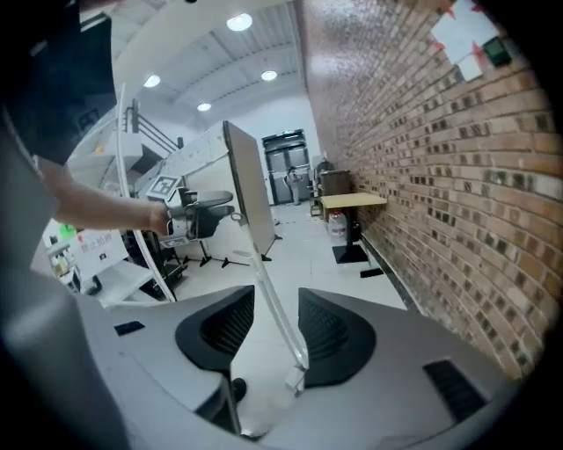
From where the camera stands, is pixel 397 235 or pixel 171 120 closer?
pixel 397 235

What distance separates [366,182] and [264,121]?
5.748 metres

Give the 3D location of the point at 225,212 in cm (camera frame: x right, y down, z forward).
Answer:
(-12.3, -2.6, 30.6)

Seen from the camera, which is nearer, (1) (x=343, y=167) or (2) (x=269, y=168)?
(1) (x=343, y=167)

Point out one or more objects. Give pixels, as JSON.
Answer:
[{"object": "handle", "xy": [264, 272]}]

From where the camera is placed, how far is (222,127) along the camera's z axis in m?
1.207

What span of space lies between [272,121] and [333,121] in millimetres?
4034

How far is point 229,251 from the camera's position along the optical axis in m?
1.814

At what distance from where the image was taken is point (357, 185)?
1797mm

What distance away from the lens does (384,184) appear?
3.436ft

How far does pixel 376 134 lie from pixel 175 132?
257.39 inches

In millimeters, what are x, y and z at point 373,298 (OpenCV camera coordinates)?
(822, 644, 891)

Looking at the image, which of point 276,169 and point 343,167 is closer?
point 343,167

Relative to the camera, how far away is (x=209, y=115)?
5281mm

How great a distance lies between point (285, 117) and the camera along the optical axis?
16.304 feet

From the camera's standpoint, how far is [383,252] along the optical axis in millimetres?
1194

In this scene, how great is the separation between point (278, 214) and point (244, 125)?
4680mm

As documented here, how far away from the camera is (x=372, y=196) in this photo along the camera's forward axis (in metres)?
1.286
